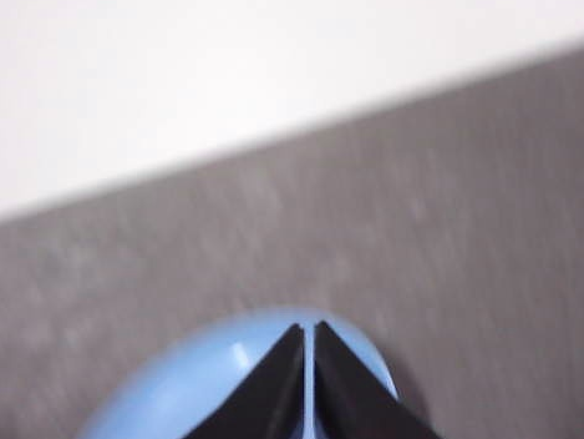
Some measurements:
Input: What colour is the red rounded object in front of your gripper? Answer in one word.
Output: Blue
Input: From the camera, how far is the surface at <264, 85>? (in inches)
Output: 29.6 inches
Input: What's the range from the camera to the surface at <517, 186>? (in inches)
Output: 18.0 inches
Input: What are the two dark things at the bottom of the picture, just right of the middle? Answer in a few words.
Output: The tips of your gripper's fingers
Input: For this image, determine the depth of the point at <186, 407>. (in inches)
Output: 14.8 inches
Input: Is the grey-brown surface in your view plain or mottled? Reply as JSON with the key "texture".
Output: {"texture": "mottled"}
